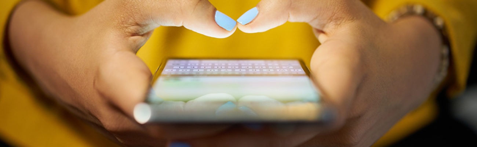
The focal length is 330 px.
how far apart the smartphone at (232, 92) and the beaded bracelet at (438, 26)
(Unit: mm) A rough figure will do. 158 millimetres
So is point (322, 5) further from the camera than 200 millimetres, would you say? no
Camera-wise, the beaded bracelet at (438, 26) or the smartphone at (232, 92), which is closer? the smartphone
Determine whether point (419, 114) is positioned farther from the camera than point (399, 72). yes
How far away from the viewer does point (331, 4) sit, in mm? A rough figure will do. 151 millimetres
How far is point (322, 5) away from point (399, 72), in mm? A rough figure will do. 58 millimetres
